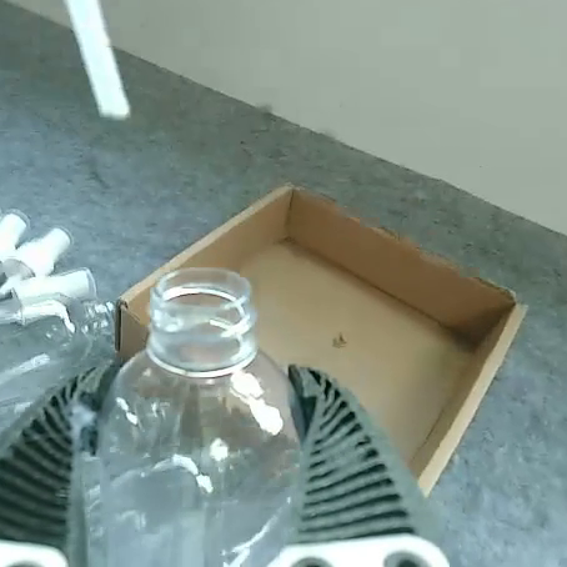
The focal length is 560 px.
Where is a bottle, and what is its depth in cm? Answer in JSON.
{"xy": [197, 441], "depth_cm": 10.4}
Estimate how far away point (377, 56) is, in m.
0.44
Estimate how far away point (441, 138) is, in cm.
44.5
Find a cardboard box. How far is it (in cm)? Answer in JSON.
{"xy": [367, 310], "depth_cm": 33.5}
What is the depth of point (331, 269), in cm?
35.9
